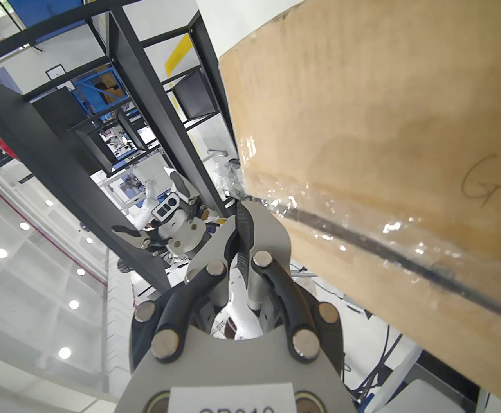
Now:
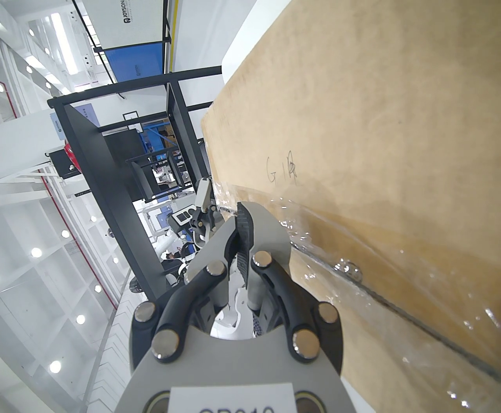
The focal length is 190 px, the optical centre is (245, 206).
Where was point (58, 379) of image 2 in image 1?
[71, 362]
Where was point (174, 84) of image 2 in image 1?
[117, 13]
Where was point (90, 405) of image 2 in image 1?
[110, 374]
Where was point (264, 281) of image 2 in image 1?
on the gripper
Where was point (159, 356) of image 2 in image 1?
on the gripper
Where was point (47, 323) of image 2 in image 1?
[40, 317]
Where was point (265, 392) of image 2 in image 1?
on the gripper
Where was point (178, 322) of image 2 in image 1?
on the gripper
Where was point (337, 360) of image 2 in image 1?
on the gripper
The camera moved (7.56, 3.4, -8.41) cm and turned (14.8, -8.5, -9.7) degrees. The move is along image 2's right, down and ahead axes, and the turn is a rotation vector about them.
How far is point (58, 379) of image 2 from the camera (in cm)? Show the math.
In image 1: (71, 362)
Lens distortion: too large to triangulate
Depth ~ 254.5 cm
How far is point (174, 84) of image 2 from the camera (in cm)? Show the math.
In image 1: (117, 13)
Lens distortion: too large to triangulate
Depth ~ 56.8 cm
